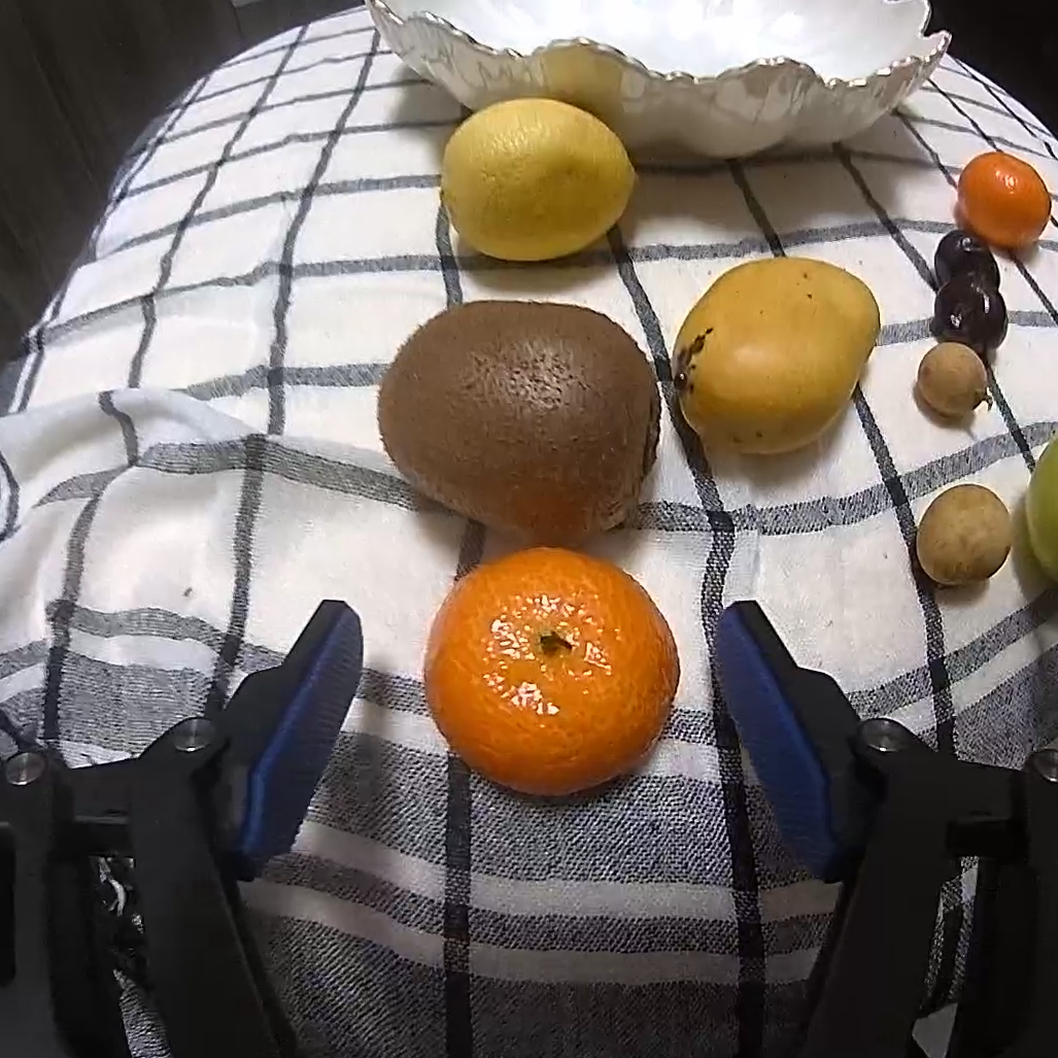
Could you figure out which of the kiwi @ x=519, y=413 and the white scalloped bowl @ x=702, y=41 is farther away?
white scalloped bowl
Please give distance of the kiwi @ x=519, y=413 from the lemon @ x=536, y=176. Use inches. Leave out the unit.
3.5
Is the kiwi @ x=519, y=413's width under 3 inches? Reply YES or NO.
YES
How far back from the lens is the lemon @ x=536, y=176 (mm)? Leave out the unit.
171
